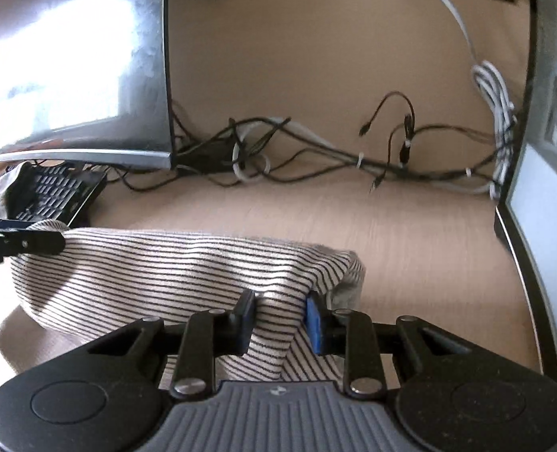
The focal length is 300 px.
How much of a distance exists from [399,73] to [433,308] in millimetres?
285

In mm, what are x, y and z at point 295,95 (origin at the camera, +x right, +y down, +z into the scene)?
(24, -183, 394)

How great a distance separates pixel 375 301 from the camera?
236mm

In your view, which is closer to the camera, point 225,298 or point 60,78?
point 225,298

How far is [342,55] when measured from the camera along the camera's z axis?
342 millimetres

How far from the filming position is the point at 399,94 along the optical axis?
1.116 feet

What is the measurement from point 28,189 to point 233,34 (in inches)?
16.39

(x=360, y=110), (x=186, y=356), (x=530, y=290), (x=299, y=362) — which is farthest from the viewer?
(x=360, y=110)

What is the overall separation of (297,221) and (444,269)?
0.167 meters

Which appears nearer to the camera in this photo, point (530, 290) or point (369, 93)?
point (530, 290)

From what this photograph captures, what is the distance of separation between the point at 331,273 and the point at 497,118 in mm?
344

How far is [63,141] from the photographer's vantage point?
1.099ft

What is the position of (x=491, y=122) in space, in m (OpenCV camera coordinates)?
(0.280, -0.137, 0.307)

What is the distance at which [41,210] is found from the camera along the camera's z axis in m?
0.332

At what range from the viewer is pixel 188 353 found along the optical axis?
0.068m

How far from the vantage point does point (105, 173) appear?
38.3cm

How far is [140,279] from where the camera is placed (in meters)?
0.147
